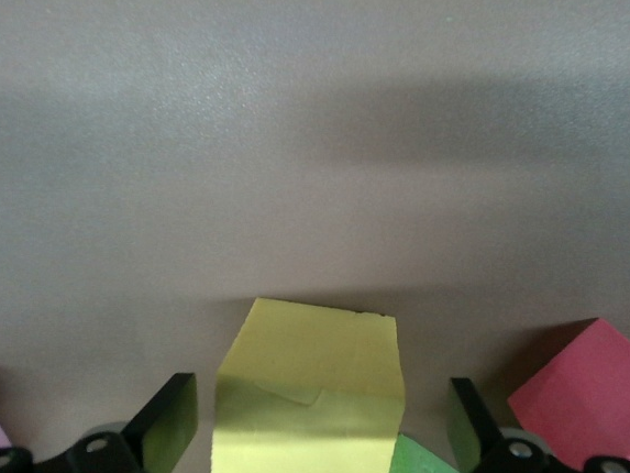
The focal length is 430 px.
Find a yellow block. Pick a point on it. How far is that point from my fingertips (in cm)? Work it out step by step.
Where the fingertips would meet: pixel (323, 399), depth: about 16.4 cm
Yellow block: pixel (308, 398), depth: about 13.8 cm
Forward = object depth - fingertip depth = 13.8 - 16.4 = -2.6 cm
Right of the fingertips: about -0.3 cm
Down from the fingertips: about -1.0 cm
Distance = sqrt(forward^2 + right^2 + down^2) = sqrt((-2.6)^2 + (-0.3)^2 + (-1.0)^2) = 2.8 cm
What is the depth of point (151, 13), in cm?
16.0
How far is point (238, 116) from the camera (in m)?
0.171
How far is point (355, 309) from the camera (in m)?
0.196
